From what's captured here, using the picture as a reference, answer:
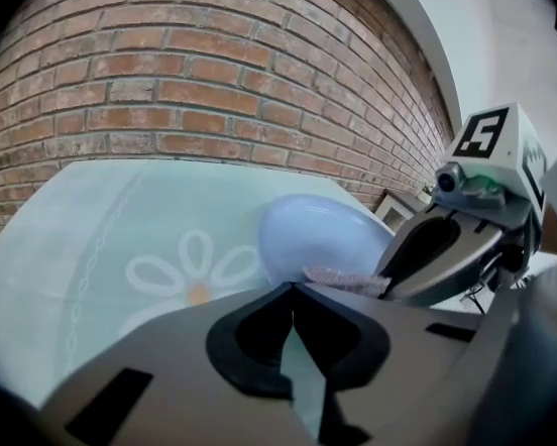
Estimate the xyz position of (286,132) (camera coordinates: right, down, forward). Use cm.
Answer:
(1.8, -24.7, 37.2)

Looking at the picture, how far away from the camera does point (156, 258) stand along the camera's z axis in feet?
0.439

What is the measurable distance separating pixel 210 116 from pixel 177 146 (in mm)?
106

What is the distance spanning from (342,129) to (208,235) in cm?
50.0

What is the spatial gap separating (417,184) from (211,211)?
4.765 feet

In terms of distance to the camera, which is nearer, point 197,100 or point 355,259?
point 355,259

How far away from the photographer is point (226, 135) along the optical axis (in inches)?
12.83

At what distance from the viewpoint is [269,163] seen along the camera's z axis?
0.420 metres

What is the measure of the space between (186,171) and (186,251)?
0.709ft

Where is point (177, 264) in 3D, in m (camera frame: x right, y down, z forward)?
(-0.102, 0.043, 0.138)

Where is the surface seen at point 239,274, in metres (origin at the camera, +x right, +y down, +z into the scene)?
(-0.040, 0.054, 0.152)

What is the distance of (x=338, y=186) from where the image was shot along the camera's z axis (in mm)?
473

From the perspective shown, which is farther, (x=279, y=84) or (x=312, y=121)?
(x=312, y=121)

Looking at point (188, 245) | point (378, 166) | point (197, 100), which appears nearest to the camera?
point (188, 245)

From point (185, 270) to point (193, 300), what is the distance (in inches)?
1.25

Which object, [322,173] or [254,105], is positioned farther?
[322,173]

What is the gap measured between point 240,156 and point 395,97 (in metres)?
0.641

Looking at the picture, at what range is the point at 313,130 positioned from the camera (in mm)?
394

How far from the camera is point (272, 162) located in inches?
16.56

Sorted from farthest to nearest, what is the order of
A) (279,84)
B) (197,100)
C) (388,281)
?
(279,84) > (197,100) > (388,281)

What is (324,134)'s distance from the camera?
1.354 ft

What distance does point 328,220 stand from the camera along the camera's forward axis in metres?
0.270

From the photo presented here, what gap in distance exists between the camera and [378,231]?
0.822 ft
